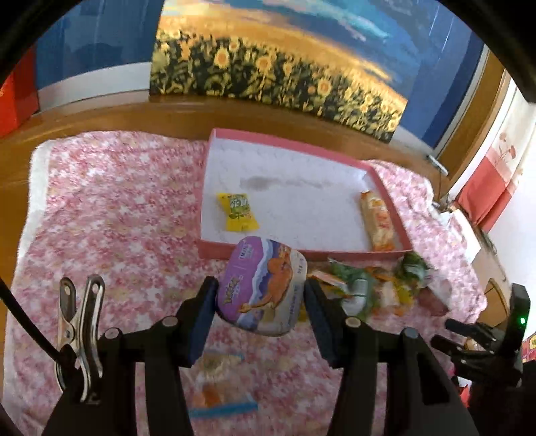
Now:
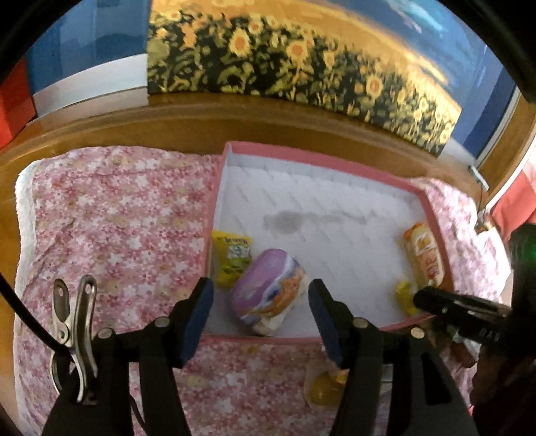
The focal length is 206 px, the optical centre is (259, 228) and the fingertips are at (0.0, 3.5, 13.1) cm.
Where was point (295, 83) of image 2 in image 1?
[261, 87]
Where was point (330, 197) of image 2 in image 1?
[292, 169]
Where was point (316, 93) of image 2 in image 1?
[277, 95]
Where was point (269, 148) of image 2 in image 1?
[244, 134]
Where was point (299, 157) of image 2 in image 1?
[267, 141]
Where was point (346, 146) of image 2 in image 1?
[304, 133]
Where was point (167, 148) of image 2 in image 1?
[165, 134]
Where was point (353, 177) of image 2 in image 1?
[310, 156]
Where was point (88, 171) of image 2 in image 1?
[102, 147]
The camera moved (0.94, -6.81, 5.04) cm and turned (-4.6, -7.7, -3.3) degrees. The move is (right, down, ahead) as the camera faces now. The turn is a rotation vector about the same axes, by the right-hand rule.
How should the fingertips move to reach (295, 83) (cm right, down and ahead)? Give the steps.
Same point in image 1: (261, 87)
Lens distortion: too large to triangulate
Depth ~ 19.0 cm
Right of the camera ~ 4.2 cm
Down from the camera ~ -16.7 cm
Offset = (right, down, depth) - fingertips = (4.2, -16.7, 19.0) - (0.0, 3.5, 13.1) = (4.2, -20.2, 5.9) cm
Would the fingertips close on that exact spot? no
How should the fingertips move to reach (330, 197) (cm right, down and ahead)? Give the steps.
Same point in image 1: (292, 169)
Lens distortion: small
With the camera's turn undone = (292, 169) rotated by (4.6, 7.7, 3.3) degrees = (327, 151)
Parallax in y = 151 - 197 = -46 px
Pixels from centre = 151 - 228 = -77 px
Depth = (focal length * move down - pixels from centre * move ahead) / parallax = (206 * (-6.81) - (-77) * 5.04) / (-46) = (-1402.86 - (-388.08)) / (-46) = -1014.78 / (-46) = 22.1 cm
Right of the camera ~ 8.1 cm
Down from the camera ~ -3.5 cm
Offset = (right, down, depth) - fingertips = (8.1, -3.5, 22.1) - (0.0, 3.5, 13.1) = (8.1, -7.0, 9.0) cm
Would the fingertips close on that exact spot? no
